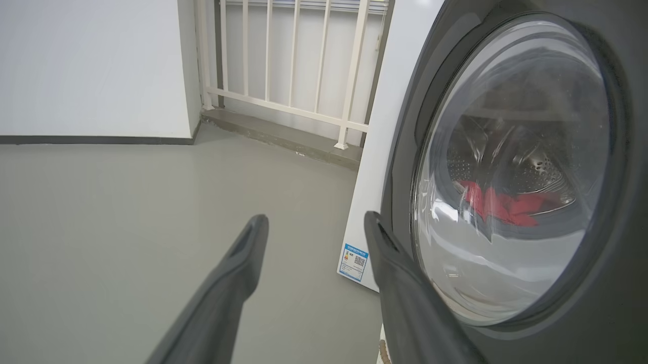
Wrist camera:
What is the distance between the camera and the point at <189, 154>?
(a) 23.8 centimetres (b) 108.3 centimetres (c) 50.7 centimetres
(b) 108.3 centimetres
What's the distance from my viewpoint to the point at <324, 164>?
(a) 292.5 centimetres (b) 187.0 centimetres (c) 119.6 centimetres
(c) 119.6 centimetres
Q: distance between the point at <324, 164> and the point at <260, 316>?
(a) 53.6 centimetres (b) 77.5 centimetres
(b) 77.5 centimetres
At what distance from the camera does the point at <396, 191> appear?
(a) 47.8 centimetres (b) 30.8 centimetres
(a) 47.8 centimetres
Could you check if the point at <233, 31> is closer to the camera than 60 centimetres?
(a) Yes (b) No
(b) No
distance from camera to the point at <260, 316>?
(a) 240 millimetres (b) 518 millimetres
(b) 518 millimetres
